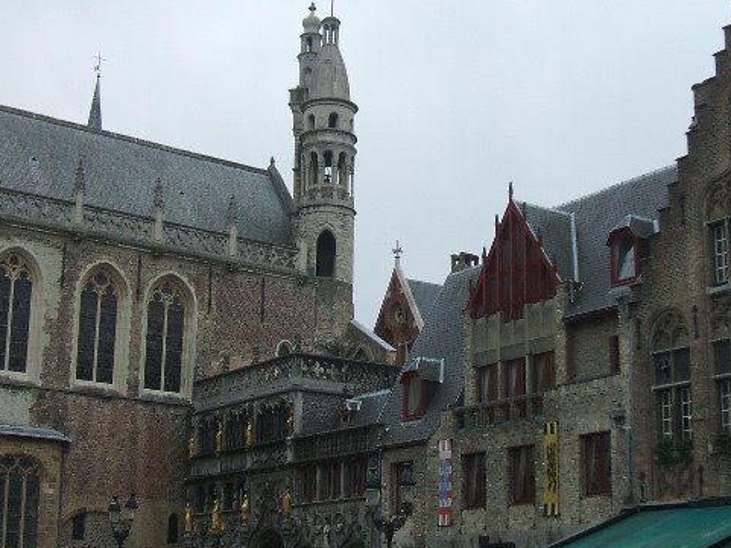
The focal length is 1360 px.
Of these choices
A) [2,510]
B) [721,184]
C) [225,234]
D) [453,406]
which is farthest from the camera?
[225,234]

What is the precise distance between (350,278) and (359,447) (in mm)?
18757

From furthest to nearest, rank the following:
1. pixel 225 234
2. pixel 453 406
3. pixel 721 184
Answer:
pixel 225 234
pixel 453 406
pixel 721 184

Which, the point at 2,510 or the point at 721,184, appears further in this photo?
the point at 2,510

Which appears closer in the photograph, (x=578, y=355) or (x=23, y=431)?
(x=578, y=355)

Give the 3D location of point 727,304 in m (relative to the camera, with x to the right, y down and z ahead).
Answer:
(7.65, 0.64, 28.61)

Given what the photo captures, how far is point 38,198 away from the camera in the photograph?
51.4 meters

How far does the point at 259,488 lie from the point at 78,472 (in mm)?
7892

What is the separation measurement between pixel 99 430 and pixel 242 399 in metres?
5.96

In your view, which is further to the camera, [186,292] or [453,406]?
[186,292]

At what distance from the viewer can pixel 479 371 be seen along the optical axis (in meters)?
36.3

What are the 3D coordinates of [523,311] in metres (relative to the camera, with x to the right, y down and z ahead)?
(4.07, 0.98, 34.91)

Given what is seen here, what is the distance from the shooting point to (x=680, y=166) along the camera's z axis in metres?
30.3

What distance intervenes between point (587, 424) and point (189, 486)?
23.7 meters

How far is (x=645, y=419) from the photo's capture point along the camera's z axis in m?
29.9

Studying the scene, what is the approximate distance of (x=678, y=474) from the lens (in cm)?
2887

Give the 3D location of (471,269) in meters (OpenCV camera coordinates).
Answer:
(3.26, -0.14, 41.58)

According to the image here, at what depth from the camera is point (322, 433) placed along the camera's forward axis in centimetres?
4263

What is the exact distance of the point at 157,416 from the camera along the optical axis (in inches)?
2054

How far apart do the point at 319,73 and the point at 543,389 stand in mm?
29510

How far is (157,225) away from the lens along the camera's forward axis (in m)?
53.9

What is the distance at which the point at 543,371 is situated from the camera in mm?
34053

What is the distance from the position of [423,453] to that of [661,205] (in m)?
9.89
